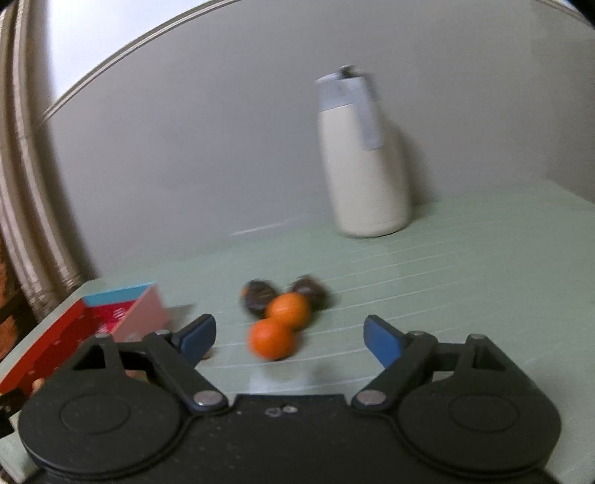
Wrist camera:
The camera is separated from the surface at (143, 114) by 0.508 m.
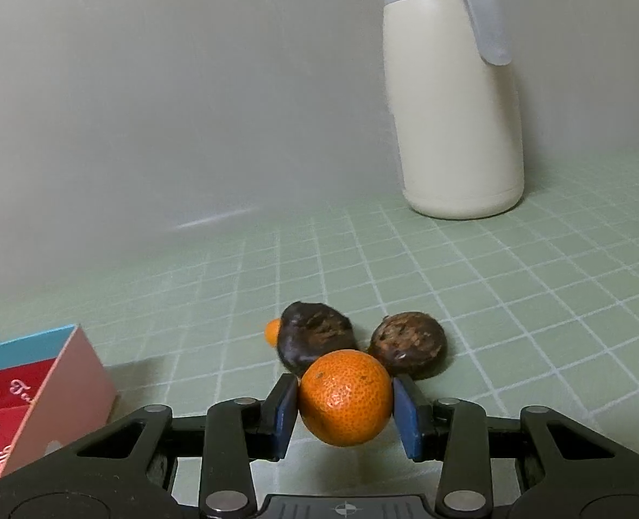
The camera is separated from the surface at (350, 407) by 0.130 m.
